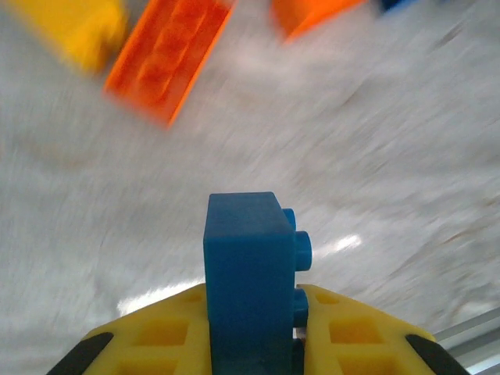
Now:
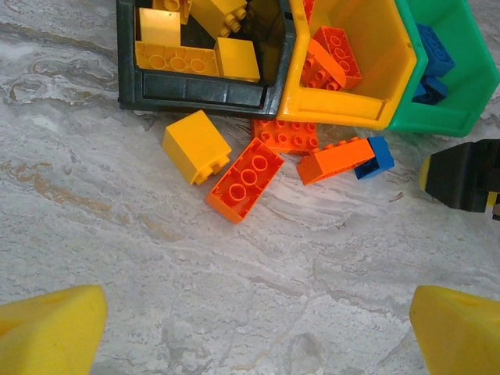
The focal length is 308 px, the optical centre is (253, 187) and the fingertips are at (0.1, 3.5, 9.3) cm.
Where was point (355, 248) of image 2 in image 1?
[367, 132]
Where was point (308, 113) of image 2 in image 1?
out of view
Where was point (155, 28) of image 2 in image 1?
out of view
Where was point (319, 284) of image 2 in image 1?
[309, 193]
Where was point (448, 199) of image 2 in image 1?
out of view
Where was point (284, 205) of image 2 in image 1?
[252, 81]
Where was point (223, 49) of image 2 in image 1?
out of view
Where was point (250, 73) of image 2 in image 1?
out of view
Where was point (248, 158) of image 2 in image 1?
[165, 11]
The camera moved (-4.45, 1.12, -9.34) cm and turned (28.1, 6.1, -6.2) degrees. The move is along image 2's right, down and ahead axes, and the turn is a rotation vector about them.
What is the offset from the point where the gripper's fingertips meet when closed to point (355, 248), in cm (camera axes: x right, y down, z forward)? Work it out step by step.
In image 1: (367, 132)
Lens distortion: small
Corrected for the turn = (367, 132) rotated by (-28.1, -6.1, 6.2) degrees = (331, 297)
Parallax in y = 297 - 248 = 49 px
Pixels from centre = 297 - 187 = 110 px
Depth = (focal length * move down - pixels from centre * move ahead) / parallax = (308 * 1.12 - 110 * (-9.34)) / 49 = (344.96 - (-1027.4)) / 49 = 1372.36 / 49 = 28.0 cm
Right of the camera = (x - centre x) * depth / focal length = (355 - 253) * 28.0 / 308 = 9.3 cm
Down from the camera = (y - centre y) * depth / focal length = (248 - 187) * 28.0 / 308 = 5.5 cm
Offset = (right, down, depth) - fingertips = (9.3, 5.5, 28.0) - (0.1, 3.5, 9.3) = (9.2, 2.0, 18.7) cm
Is that point where the fingertips would close? no
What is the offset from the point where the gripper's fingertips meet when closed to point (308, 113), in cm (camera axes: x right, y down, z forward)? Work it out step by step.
In image 1: out of view, so can't triangulate
Estimated depth ≈ 26.1 cm
Right of the camera = (x - centre x) * depth / focal length = (308 - 253) * 26.1 / 308 = 4.7 cm
Down from the camera = (y - centre y) * depth / focal length = (113 - 187) * 26.1 / 308 = -6.3 cm
Offset = (right, down, depth) - fingertips = (4.7, -6.3, 26.1) - (0.1, 3.5, 9.3) = (4.6, -9.8, 16.8) cm
Is that point where the fingertips would close? no
